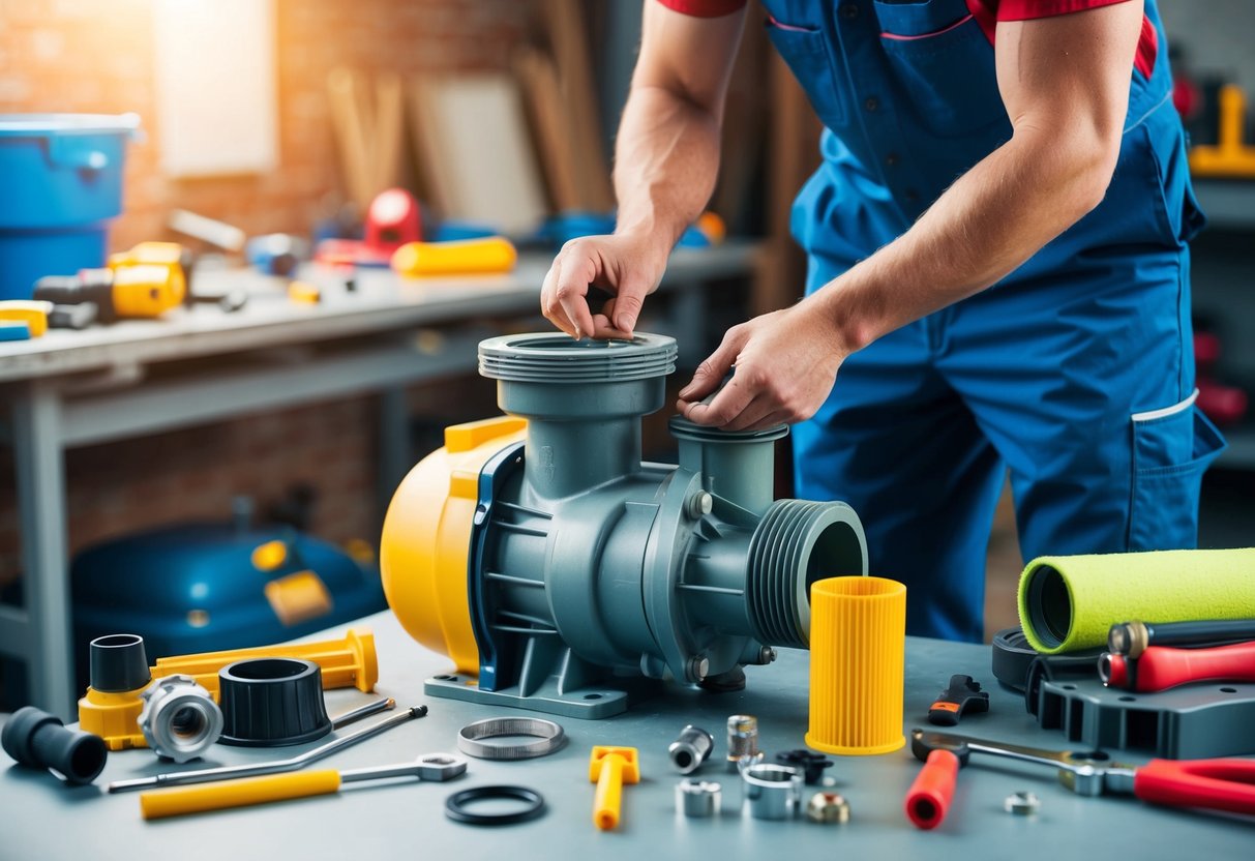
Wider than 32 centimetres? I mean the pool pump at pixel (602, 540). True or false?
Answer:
True.
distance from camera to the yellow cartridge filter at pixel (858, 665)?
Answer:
188 centimetres.
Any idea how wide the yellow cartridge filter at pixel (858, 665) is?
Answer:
7 centimetres.
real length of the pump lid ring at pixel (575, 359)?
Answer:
16 centimetres.
